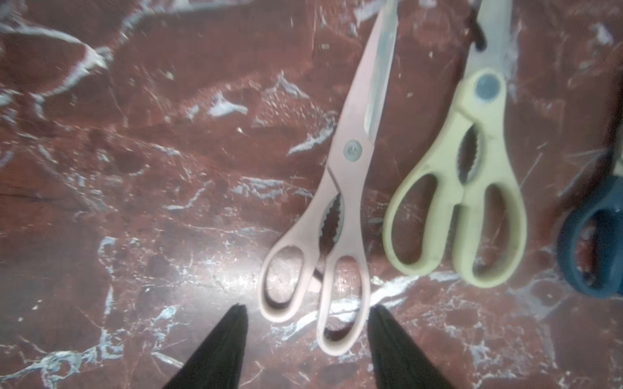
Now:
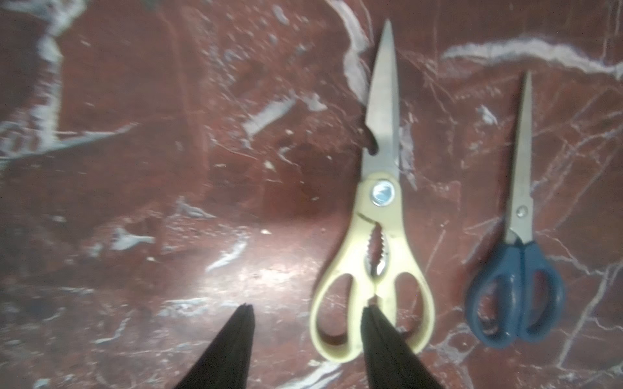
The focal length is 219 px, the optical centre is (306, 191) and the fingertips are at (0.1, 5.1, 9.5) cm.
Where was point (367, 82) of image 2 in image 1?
out of view
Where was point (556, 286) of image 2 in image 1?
out of view
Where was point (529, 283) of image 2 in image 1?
out of view
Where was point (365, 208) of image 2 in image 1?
[466, 101]
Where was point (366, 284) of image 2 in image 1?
[455, 186]
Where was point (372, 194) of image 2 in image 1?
[475, 88]
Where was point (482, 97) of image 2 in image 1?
[598, 14]
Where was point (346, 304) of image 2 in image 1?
[423, 216]
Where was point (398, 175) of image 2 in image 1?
[504, 76]
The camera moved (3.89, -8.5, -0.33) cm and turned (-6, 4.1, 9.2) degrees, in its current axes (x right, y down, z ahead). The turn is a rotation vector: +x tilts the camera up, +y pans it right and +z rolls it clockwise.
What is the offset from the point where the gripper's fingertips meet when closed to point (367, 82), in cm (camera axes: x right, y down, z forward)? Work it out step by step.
In image 1: out of view, so can't triangulate
Depth: about 12.8 cm
Right of the camera: about 3.6 cm
Down from the camera: about -5.9 cm
From the fingertips = (right, down, depth) - fingertips = (3.6, -5.9, 12.8) - (0.1, 5.1, 9.5) = (3.5, -11.0, 3.3) cm
Between the fingers? no
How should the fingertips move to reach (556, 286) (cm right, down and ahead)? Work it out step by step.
In image 1: out of view, so can't triangulate
Depth: about 15.2 cm
Right of the camera: about 17.4 cm
Down from the camera: about 6.2 cm
From the fingertips = (right, down, depth) - fingertips = (17.4, 6.2, 15.2) - (0.1, 5.1, 9.5) = (17.3, 1.1, 5.7) cm
Between the fingers? no
